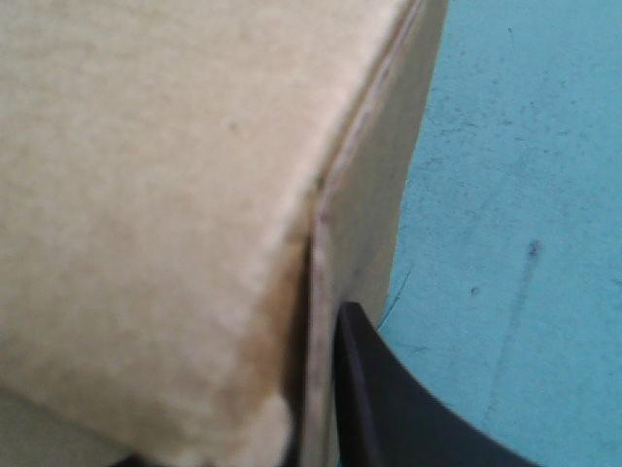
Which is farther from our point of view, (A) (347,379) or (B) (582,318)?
(B) (582,318)

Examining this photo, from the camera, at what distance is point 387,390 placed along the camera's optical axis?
80 mm

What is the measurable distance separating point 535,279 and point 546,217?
35 mm

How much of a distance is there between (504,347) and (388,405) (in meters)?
0.173

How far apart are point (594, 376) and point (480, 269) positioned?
0.066 metres

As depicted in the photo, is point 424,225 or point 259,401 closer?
point 259,401

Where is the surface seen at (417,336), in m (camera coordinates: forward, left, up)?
(0.230, -0.051, -0.060)

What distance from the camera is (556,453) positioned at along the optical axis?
0.206 m

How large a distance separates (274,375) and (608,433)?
7.65 inches

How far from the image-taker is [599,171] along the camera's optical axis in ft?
0.852

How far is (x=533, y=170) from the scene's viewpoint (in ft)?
0.862

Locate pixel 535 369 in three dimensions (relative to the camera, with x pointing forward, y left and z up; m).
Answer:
(0.221, -0.102, -0.072)

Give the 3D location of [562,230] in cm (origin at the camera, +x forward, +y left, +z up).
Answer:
(24.7, -12.9, -1.0)

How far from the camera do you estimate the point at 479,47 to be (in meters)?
0.301

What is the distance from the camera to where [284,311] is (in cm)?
9.6

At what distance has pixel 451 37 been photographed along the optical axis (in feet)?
1.003

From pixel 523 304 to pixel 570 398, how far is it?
0.044 metres

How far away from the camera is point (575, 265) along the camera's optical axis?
239mm

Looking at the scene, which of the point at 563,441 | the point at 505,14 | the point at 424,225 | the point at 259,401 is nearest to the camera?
the point at 259,401

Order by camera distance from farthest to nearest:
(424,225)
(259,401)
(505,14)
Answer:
(505,14), (424,225), (259,401)

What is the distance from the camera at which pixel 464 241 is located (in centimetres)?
24.9

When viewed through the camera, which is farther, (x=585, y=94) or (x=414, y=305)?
(x=585, y=94)

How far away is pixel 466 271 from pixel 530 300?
32 millimetres
